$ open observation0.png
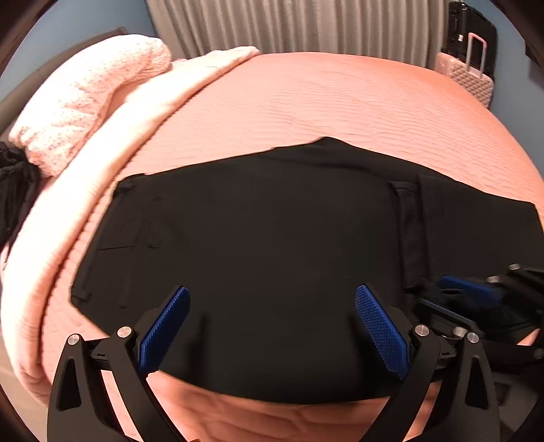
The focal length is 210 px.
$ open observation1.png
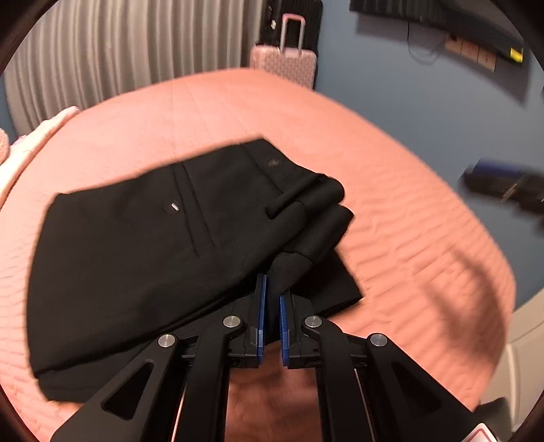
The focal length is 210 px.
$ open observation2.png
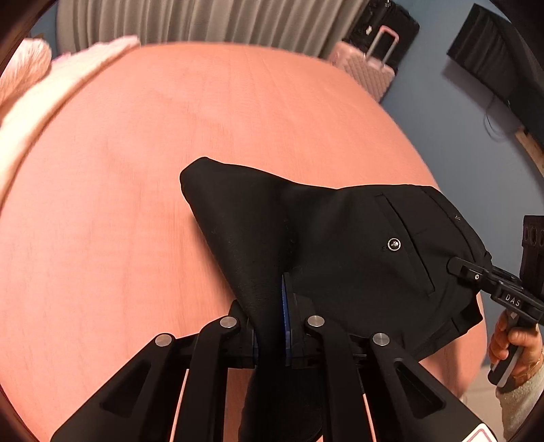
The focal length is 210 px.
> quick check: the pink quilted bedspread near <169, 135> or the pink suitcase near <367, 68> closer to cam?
The pink quilted bedspread.
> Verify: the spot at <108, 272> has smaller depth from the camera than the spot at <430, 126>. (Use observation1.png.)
Yes.
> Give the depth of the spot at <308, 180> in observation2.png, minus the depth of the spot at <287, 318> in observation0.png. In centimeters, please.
16.4 centimeters.
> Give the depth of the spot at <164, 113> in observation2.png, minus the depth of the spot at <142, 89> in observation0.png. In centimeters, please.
-18.7 centimeters.
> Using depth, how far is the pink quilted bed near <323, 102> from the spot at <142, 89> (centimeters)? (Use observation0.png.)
58.9 centimeters.
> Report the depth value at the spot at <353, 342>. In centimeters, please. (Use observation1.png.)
6.8 centimeters.
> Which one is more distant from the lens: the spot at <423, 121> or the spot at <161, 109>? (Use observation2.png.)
The spot at <423, 121>.
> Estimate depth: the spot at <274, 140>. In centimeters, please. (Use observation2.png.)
31.7 centimeters.
